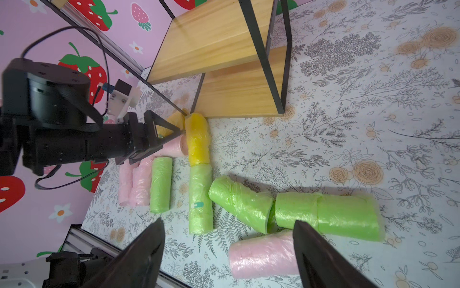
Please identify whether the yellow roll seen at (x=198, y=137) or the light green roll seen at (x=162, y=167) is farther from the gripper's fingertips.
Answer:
The light green roll
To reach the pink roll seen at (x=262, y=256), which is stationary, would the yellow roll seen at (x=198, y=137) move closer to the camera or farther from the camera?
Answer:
Closer
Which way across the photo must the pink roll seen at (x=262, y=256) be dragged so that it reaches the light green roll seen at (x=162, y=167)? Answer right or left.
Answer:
Left
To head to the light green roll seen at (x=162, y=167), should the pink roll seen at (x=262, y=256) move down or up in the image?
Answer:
Up
